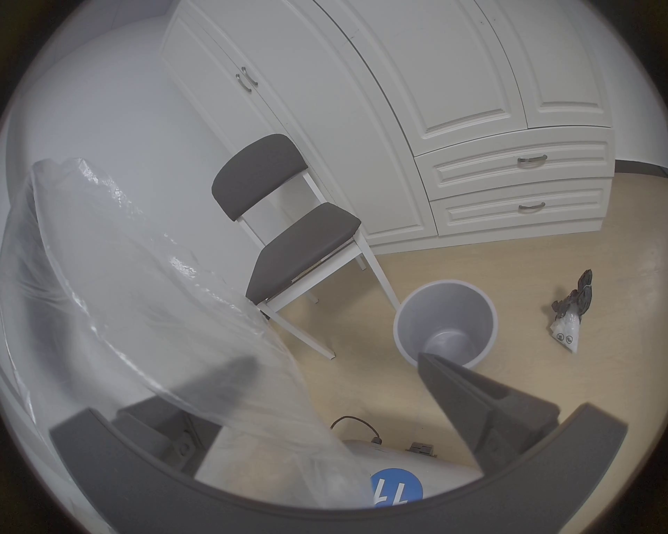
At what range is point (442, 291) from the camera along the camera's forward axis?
0.423 metres

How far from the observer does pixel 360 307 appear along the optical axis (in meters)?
0.818

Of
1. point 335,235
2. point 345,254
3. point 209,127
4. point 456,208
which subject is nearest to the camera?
point 335,235

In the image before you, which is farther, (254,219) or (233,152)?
(254,219)

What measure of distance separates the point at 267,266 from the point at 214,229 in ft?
2.141

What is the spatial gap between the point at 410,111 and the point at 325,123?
303 mm

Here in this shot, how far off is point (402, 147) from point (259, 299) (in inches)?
25.98

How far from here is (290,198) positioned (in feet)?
3.019

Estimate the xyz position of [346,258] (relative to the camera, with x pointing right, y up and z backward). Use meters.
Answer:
(0.034, 0.027, -0.493)

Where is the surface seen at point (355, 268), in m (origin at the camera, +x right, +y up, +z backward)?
(0.123, -0.004, -1.040)

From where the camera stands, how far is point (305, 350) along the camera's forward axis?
0.809 meters

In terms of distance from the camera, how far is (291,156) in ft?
2.040

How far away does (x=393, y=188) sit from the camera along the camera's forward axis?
0.664 meters

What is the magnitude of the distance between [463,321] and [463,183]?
465mm

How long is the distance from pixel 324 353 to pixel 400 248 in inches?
24.44

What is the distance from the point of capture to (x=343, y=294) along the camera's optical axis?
945 mm

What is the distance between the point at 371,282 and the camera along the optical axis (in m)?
0.892

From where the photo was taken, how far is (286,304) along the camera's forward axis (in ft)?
1.667

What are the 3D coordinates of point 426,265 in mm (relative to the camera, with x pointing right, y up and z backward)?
(419, 10, -766)

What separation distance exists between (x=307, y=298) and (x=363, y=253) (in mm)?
675

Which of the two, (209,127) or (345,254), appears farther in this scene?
(209,127)

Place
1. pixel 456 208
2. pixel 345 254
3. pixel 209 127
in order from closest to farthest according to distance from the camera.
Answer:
pixel 345 254 < pixel 456 208 < pixel 209 127
